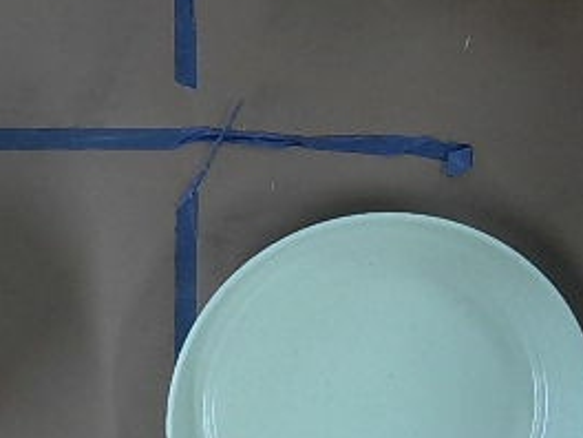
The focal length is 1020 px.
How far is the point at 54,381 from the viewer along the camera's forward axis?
48.5 centimetres

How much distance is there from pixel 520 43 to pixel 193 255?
0.180m

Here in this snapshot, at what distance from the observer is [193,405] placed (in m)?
0.473

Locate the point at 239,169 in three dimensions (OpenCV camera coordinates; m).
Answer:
(-0.024, -0.023, 0.475)

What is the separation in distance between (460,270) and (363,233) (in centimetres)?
4.9

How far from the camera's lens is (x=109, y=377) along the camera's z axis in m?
0.487

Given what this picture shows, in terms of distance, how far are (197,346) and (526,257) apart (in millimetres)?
162

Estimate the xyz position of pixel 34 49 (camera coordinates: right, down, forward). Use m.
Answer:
(-0.117, -0.077, 0.458)

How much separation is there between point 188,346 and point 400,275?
0.103 meters

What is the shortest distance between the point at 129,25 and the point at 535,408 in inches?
10.32

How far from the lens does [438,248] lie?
0.471 metres

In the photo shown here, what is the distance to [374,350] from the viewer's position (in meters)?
0.487

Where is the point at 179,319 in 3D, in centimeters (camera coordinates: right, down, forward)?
(-5.3, 4.8, 48.6)

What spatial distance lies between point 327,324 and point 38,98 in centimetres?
17.0

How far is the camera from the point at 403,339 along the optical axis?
48.7 centimetres

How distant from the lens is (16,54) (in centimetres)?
45.7

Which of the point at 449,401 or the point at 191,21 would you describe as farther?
the point at 449,401

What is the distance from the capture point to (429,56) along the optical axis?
0.474 m

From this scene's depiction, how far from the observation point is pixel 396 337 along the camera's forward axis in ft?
1.597
